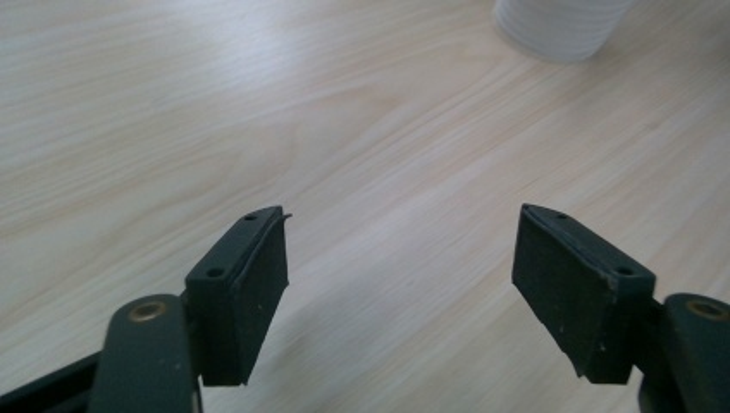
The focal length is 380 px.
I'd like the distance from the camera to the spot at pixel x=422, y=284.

148 millimeters.

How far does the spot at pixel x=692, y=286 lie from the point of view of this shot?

158 millimeters.

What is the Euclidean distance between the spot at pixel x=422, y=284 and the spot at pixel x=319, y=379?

52 millimeters.

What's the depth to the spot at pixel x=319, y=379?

127 millimeters.

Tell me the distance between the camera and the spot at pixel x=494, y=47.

233 millimeters.

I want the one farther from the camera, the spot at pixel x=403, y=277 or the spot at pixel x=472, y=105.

The spot at pixel x=472, y=105.

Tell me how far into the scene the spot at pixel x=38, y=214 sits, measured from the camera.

146 millimeters.

